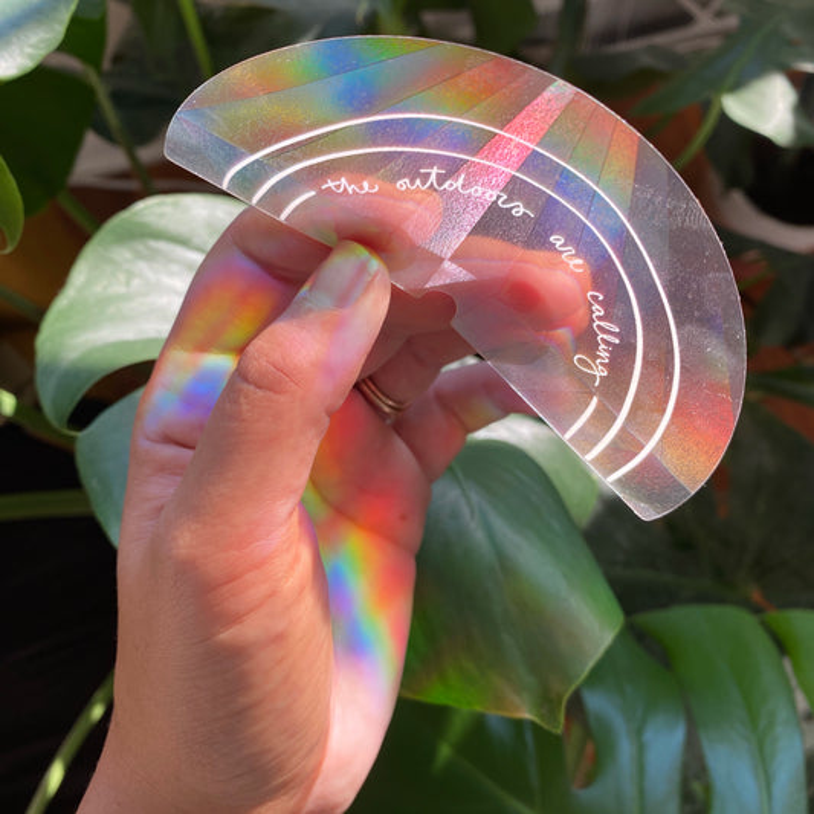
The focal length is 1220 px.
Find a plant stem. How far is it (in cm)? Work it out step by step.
Pixel: (118, 129)
Endpoints: (84, 64), (151, 194)
Span in pixels = sqrt((151 - 84)^2 + (194 - 64)^2) = 146 px
Real span ≈ 5.8 cm
Depth = focal length * real span / span in pixels = 1220 * 5.8 / 146 = 48.5 cm
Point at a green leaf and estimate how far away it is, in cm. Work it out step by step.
Pixel: (504, 591)
Endpoints: (492, 442), (513, 713)
Span in pixels = sqrt((513 - 492)^2 + (713 - 442)^2) = 272 px
Real span ≈ 7.4 cm
Depth = focal length * real span / span in pixels = 1220 * 7.4 / 272 = 33.2 cm
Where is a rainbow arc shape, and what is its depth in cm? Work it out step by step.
Pixel: (501, 234)
Endpoints: (249, 60), (739, 403)
Span in pixels = sqrt((739 - 249)^2 + (403 - 60)^2) = 598 px
Real span ≈ 13.1 cm
Depth = focal length * real span / span in pixels = 1220 * 13.1 / 598 = 26.7 cm
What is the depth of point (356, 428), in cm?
33.2
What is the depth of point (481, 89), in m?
0.259
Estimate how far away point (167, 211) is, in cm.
39.2
